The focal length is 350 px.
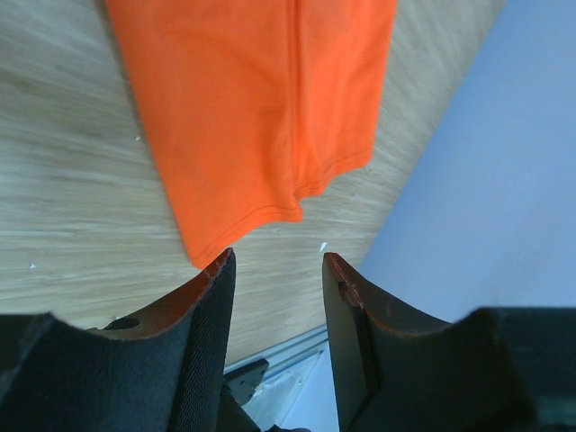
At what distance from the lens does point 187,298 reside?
3.75 inches

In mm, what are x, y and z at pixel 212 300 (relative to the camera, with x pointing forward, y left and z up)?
(102, 22, -24)

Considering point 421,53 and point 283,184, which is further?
point 421,53

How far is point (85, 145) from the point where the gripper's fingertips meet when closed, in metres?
0.107

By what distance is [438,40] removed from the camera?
1.246ft

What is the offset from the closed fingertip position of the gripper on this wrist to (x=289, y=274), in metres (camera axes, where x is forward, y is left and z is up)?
(0.243, -0.004, -0.045)

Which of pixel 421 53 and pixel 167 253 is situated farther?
pixel 421 53

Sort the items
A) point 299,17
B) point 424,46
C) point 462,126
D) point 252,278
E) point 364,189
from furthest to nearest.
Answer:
point 462,126, point 364,189, point 424,46, point 252,278, point 299,17

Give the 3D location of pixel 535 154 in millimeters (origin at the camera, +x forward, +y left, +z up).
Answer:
(467, -330, 85)

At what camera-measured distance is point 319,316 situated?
0.536 metres

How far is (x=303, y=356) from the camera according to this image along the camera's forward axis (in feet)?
1.882

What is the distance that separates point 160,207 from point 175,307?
0.139 metres

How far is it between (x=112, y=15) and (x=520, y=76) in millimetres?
526

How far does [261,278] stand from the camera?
1.145ft

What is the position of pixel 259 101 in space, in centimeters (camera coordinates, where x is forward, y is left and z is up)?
(22.1, 1.8, 7.3)

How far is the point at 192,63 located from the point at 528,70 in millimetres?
493

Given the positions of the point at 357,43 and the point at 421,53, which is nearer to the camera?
the point at 357,43

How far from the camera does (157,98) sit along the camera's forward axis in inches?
6.91

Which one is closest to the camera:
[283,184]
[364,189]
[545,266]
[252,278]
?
[283,184]

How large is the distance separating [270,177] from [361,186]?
0.620 ft

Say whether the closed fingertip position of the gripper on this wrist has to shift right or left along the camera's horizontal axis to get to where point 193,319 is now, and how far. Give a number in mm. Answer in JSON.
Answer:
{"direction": "left", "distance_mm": 19}

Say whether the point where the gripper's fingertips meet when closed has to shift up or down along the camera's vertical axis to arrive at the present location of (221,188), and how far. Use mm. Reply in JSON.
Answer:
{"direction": "up", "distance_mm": 38}

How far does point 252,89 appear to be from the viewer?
0.700 ft

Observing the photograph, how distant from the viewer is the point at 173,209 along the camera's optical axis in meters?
0.220

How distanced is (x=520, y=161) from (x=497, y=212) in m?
0.075

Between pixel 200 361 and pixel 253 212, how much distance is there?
0.632ft

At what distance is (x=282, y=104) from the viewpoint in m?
0.232
